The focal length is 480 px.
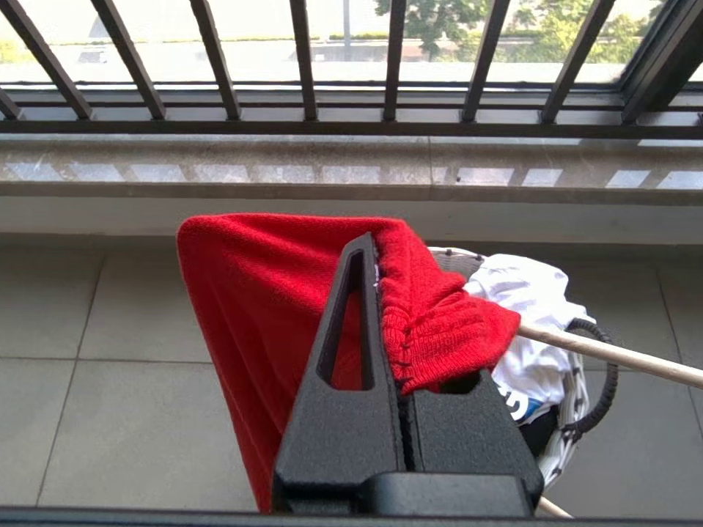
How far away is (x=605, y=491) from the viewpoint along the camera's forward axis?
840 mm

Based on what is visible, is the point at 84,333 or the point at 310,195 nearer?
the point at 310,195

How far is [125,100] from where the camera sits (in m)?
0.813

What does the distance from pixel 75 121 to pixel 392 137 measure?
0.542 meters

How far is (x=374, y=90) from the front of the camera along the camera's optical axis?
32.02 inches

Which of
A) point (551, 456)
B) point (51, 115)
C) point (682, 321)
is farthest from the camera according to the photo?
point (682, 321)

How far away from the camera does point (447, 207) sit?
2.802 feet

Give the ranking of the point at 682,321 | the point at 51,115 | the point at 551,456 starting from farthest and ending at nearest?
the point at 682,321
the point at 51,115
the point at 551,456

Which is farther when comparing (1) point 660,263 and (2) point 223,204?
(1) point 660,263

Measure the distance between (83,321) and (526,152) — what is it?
3.097 feet

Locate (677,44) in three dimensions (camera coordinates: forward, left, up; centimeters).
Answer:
(65.2, -44.1, 29.7)

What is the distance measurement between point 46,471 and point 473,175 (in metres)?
0.947

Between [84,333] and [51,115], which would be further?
[84,333]

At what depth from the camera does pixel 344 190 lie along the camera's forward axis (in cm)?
81.6

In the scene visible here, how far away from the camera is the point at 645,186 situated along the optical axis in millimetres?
799

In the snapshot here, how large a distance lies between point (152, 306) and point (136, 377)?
154 mm

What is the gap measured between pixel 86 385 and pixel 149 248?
0.312 meters

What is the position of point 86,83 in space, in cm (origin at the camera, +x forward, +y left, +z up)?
(82.6, 46.7, 31.8)

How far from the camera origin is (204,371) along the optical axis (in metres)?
0.950

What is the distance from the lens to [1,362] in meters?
0.955

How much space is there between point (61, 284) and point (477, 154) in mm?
915

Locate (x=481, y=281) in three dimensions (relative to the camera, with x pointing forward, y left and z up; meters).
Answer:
(0.636, -0.173, -0.024)

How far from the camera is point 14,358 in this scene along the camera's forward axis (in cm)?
96.0
